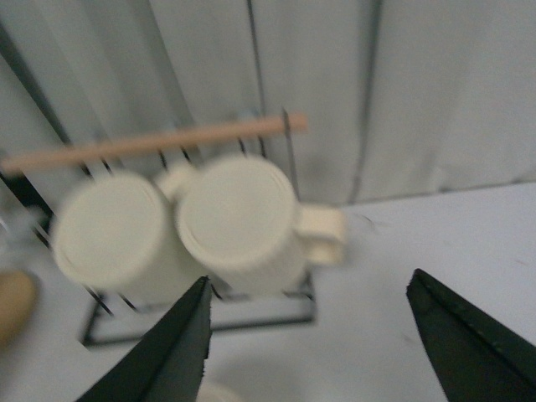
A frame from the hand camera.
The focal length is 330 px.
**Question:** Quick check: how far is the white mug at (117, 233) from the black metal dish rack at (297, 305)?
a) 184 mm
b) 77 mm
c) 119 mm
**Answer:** a

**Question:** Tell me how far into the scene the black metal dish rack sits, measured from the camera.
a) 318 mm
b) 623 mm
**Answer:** a

